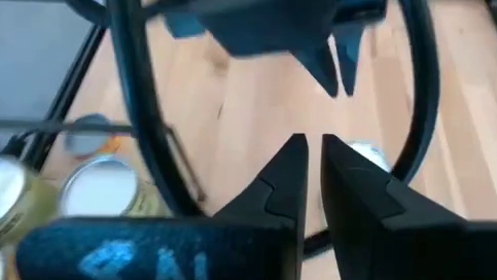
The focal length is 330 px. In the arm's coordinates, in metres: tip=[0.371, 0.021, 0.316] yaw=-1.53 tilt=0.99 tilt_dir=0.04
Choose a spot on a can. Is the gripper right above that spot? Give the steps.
Can: pixel (3, 201)
Spot straight below the gripper: below the image
Gap right in the image ≈ -0.247 m
Gap up in the image ≈ 0.044 m
Image right, in the arm's axes = (cos(yaw), sin(yaw)) = (cos(-1.53), sin(-1.53)) = (0.041, -0.999)
Image up, in the arm's axes = (-sin(yaw), cos(yaw)) = (0.999, 0.041)
Move = gap right × image right + gap up × image up = -0.247 × (0.041, -0.999) + 0.044 × (0.999, 0.041) = (0.034, 0.249) m
New position = tip + move = (0.371, 0.021) + (0.034, 0.249) = (0.405, 0.270) m
Distance to move = √(0.034² + 0.249²) = 0.251 m
Lined up (within 0.02 m)? 0.251 ≥ 0.02, so no
